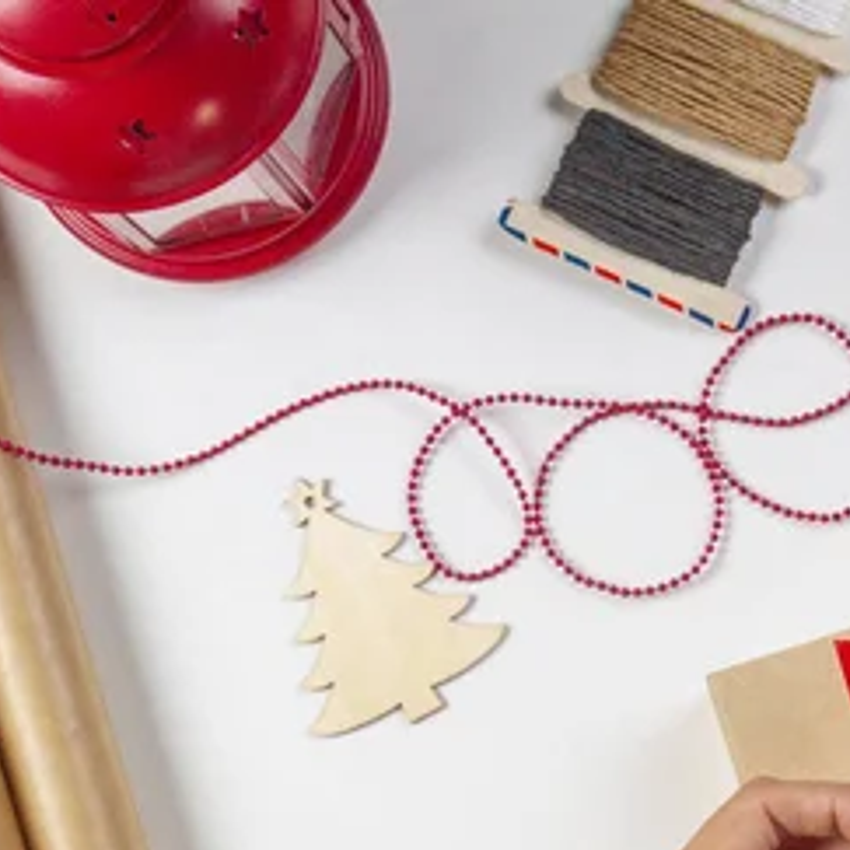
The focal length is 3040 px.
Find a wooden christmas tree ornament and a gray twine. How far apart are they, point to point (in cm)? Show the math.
Wooden christmas tree ornament: at (376, 620), depth ≈ 118.8 cm
Gray twine: at (652, 201), depth ≈ 118.9 cm
Offset across the image ≈ 19.7 cm
Depth offset = 118.9 − 118.8 = 0.1 cm
Total distance = √(offset across the image² + depth offset²) = √(19.7² + 0.1²) = 19.7 cm
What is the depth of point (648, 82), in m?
1.196
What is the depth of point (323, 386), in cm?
119.9
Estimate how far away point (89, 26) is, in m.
1.064
